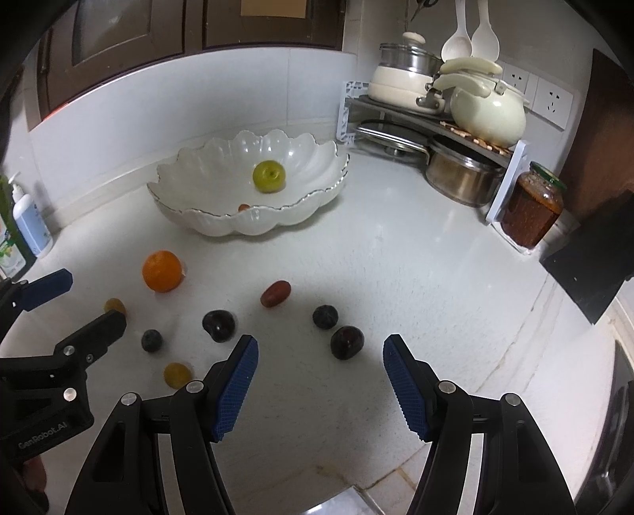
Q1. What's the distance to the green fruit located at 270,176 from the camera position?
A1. 0.336 m

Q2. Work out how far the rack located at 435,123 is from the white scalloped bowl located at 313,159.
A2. 0.241 m

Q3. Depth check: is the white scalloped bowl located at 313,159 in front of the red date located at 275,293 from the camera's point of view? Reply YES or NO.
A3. NO

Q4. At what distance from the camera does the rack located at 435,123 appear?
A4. 0.354 m

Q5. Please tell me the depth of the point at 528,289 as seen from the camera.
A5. 0.264 m

